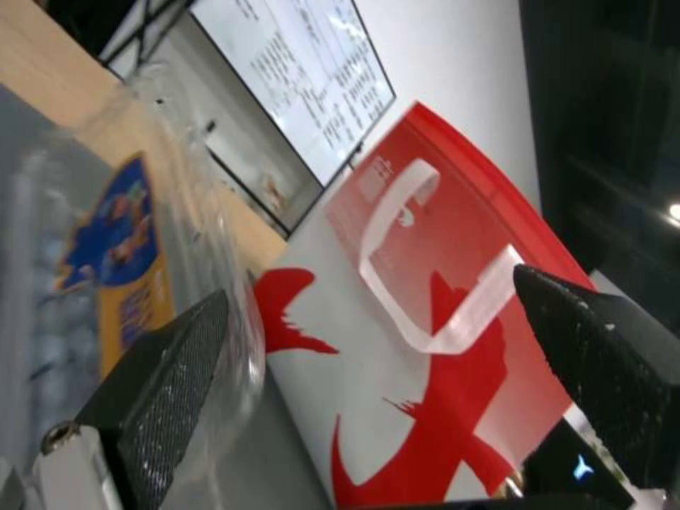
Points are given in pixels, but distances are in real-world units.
Quick check: how far is the point at (418, 146) from the point at (297, 350)? A rough figure will do.
around 8 in
What is the depth value of the point at (60, 362)? A rough figure will do.
around 7 in
Say the depth of the point at (418, 146). A rough figure will do.
around 15 in
Judging by depth only, is the point at (297, 350) nearer to the viewer than the point at (434, 68)? Answer yes or no.
yes
how far away is the point at (212, 23) from the camera in this shot
A rough figure will do.
around 84 in
